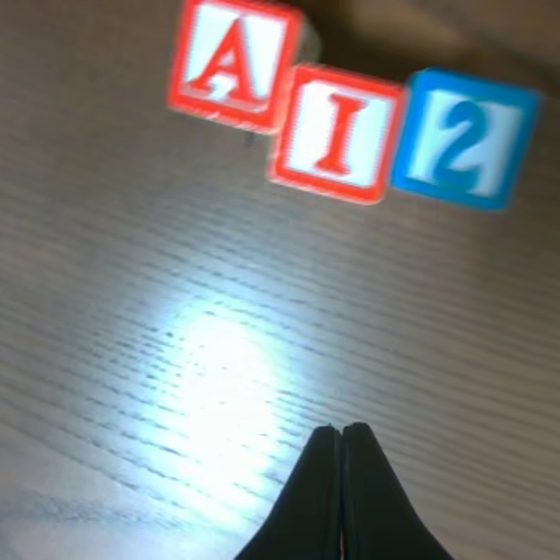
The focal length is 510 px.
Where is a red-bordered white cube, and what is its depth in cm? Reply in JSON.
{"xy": [240, 33], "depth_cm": 12.4}
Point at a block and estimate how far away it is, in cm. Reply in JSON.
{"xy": [469, 126], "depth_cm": 12.3}
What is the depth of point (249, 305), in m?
0.172
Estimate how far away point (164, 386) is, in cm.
18.3
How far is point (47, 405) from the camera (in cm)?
19.0
